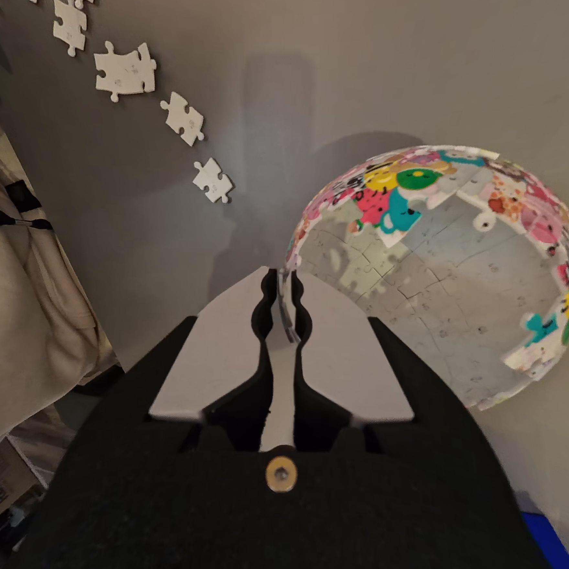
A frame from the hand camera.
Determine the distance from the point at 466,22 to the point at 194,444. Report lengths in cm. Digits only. 23.4
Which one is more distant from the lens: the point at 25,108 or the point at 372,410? point at 25,108
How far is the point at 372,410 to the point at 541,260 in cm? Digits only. 7.1
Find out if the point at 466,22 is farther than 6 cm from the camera Yes.
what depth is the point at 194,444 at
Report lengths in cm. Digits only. 5.9
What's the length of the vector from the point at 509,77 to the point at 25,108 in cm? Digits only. 40.0
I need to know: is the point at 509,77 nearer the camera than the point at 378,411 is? No.
